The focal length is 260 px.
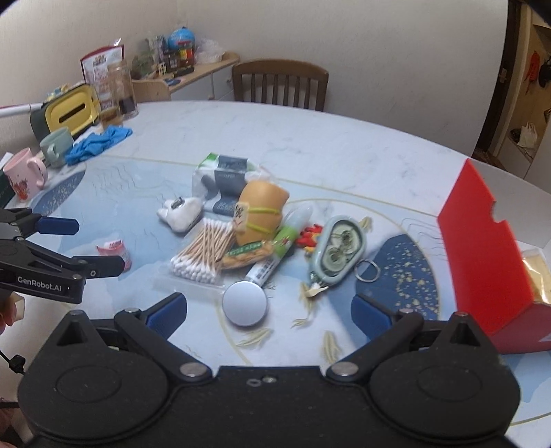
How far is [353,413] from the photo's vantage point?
0.042m

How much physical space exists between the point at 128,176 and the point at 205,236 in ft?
0.778

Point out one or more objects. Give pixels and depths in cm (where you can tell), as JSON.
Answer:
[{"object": "key ring", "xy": [368, 270]}, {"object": "glass jar", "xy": [122, 89]}, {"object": "red box", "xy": [489, 254], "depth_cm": 18.1}, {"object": "worktop", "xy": [344, 144], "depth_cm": 44.8}, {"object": "grey pack", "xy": [225, 180], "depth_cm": 30.2}, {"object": "round silver lid", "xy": [244, 303], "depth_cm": 21.4}]

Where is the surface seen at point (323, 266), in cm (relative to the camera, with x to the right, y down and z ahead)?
(5.0, 2.9, 24.0)

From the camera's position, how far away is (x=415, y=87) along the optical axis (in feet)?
2.943

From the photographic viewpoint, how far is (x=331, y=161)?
0.404 metres

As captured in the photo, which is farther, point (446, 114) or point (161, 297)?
point (446, 114)

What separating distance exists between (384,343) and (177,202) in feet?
0.930

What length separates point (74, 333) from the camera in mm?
66

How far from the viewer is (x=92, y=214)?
12.71 inches

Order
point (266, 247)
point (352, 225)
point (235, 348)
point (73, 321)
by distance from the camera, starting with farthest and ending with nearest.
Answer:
1. point (352, 225)
2. point (266, 247)
3. point (235, 348)
4. point (73, 321)

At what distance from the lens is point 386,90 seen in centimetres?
96.2

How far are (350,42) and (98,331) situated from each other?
4.084 ft

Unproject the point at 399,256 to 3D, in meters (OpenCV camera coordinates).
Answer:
(0.150, 0.024, 0.272)

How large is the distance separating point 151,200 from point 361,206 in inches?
11.64

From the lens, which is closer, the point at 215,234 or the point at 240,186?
the point at 215,234

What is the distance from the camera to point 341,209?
324 millimetres

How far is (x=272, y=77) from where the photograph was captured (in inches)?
41.04
